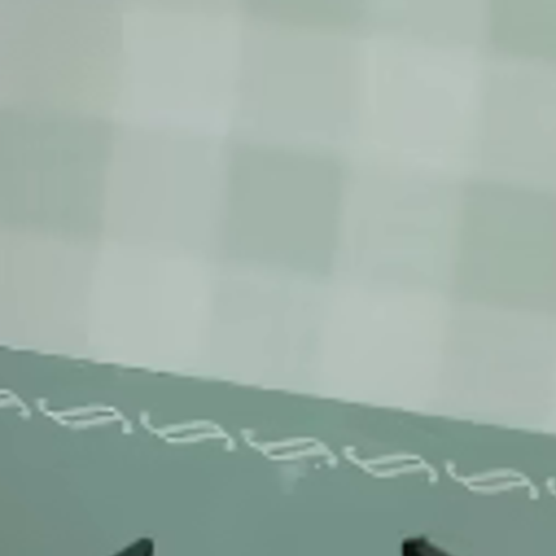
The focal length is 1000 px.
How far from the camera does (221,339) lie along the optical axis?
34.2 centimetres

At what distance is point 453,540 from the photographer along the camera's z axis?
0.345 meters

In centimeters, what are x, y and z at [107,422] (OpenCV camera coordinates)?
(-5.9, 5.0, 34.1)

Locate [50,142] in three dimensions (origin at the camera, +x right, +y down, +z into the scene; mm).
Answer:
(-76, -45, 342)

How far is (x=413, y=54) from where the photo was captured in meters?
0.344

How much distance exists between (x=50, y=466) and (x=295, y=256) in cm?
11.1

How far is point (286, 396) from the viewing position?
1.125 feet

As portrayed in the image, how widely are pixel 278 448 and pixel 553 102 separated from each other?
0.489ft

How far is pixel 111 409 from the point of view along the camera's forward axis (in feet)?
1.120

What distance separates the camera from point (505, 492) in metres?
0.345

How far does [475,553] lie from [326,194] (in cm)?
13.5

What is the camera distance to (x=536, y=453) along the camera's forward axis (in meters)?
0.345

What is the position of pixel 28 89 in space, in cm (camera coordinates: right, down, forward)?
(-8.3, -6.2, 34.2)

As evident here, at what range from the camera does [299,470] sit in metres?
0.343

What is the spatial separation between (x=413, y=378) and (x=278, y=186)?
80 mm

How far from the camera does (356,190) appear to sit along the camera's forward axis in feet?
1.126

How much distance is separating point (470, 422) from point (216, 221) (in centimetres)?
11.1

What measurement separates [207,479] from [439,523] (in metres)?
0.082
